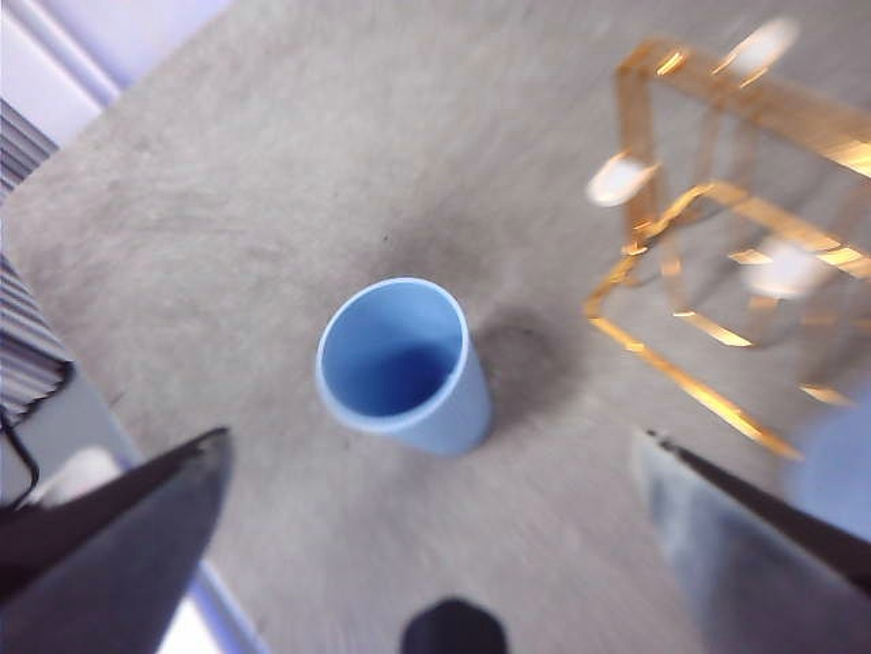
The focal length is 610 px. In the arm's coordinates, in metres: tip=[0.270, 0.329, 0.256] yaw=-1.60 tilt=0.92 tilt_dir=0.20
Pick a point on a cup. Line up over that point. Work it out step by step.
Cup: pixel (398, 367)
Where the gripper would land: (564, 584)
Gap right in the picture ≈ -0.088 m
Gap up in the picture ≈ 0.121 m
Picture right, in the arm's axes = (cos(yaw), sin(yaw)) = (cos(-1.60), sin(-1.60)) = (-0.029, -1.000)
Picture up, in the arm's axes = (-sin(yaw), cos(yaw)) = (1.000, -0.029)
Move = gap right × picture right + gap up × picture up = -0.088 × (-0.029, -1.000) + 0.121 × (1.000, -0.029) = (0.124, 0.084) m
Target = tip + move = (0.270, 0.329) + (0.124, 0.084) = (0.394, 0.413) m
Distance to move = √(0.124² + 0.084²) = 0.150 m
Lined up before the move (within 0.02 m)? 0.150 ≥ 0.02, so no
